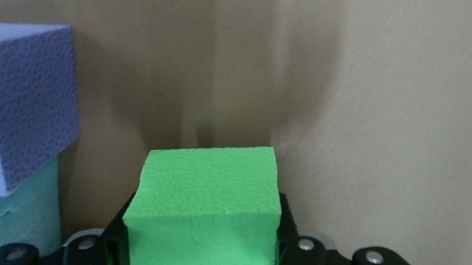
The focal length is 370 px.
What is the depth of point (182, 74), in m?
0.185
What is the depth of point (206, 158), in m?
0.162
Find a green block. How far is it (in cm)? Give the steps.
Pixel: (204, 214)
Edge pixels: (128, 228), (276, 228)
Apparent span = 276 − 128 = 148 px
True span ≈ 5.0 cm
Depth = focal length × true span ÷ apparent span = 370 × 5.0 ÷ 148 = 12.5 cm
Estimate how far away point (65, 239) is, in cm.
22.1
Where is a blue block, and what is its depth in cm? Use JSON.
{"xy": [1, 103], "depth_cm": 14.0}
